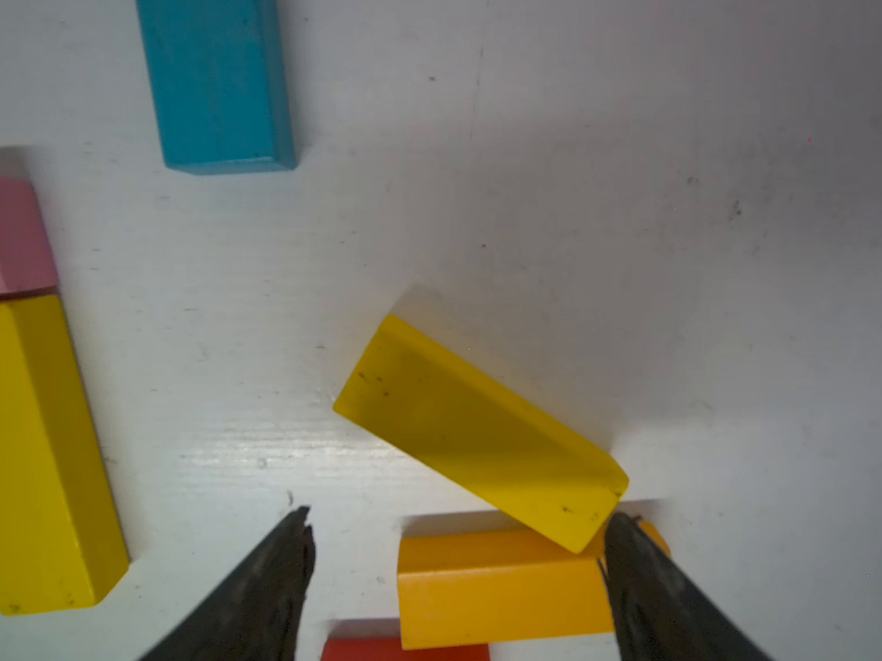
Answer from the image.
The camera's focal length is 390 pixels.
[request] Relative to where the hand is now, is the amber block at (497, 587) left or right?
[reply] Right.
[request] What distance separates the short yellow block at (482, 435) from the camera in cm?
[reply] 11 cm.
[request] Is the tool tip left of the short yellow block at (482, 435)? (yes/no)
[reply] Yes.
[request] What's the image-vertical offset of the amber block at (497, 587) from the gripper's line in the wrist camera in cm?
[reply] Down: 4 cm.
